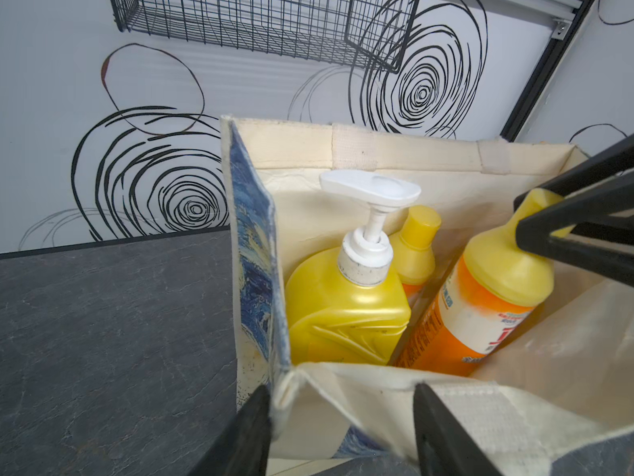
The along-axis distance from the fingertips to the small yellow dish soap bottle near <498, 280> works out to 7 centimeters.
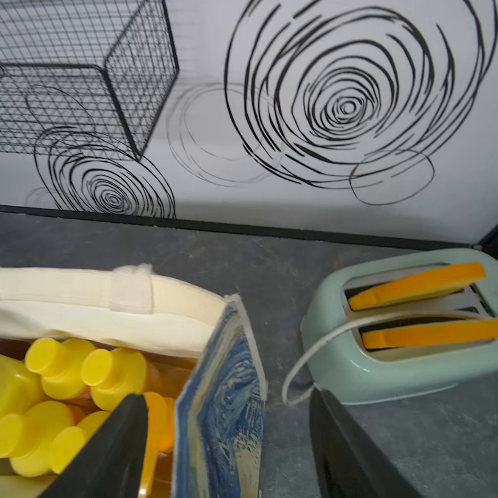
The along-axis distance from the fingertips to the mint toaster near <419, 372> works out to 14 centimeters.
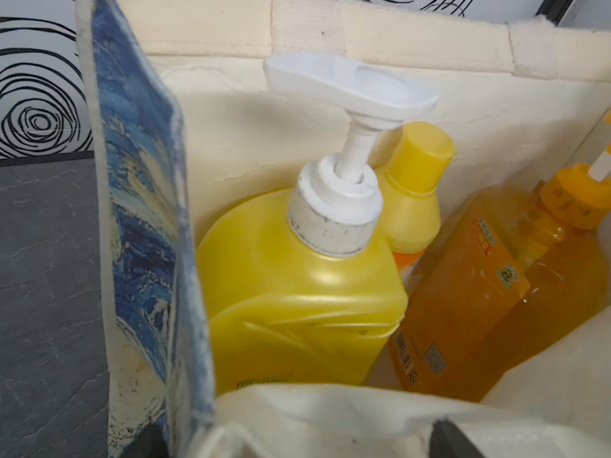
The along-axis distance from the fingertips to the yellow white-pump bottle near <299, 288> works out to 7 centimeters.
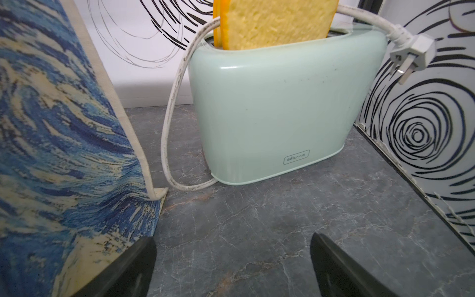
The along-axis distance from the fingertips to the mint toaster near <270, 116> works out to 10 centimeters.
